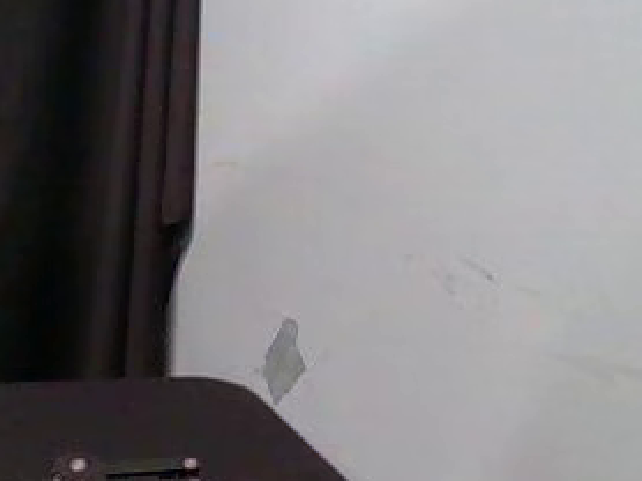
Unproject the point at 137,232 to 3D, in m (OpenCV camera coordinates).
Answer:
(-0.186, -0.007, 0.914)

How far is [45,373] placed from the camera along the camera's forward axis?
966 millimetres

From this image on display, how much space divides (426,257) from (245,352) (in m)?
0.267

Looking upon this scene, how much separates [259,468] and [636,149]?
1.014ft

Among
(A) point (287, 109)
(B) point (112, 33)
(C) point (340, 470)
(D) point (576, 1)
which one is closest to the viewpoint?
(D) point (576, 1)

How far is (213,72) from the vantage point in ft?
2.921

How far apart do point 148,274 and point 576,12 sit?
54.4 cm

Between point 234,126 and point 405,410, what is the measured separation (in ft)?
1.151

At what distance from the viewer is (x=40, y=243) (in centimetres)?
92.6

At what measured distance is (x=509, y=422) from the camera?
1.700ft

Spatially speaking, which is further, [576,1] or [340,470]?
[340,470]

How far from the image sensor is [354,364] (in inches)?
26.10

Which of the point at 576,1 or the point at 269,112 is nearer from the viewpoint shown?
the point at 576,1

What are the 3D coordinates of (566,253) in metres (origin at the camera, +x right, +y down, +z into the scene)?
(0.128, 0.008, 0.490)

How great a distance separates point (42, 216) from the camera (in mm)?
920

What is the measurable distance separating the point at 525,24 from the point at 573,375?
0.655ft

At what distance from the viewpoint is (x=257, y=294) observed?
798 mm

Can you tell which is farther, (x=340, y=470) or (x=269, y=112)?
(x=269, y=112)

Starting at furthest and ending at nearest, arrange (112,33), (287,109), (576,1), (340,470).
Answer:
(112,33) > (287,109) > (340,470) > (576,1)

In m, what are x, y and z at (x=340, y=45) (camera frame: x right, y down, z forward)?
(0.013, -0.142, 0.701)

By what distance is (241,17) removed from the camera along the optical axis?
0.845m

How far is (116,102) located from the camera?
34.61 inches

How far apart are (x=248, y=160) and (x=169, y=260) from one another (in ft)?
0.582
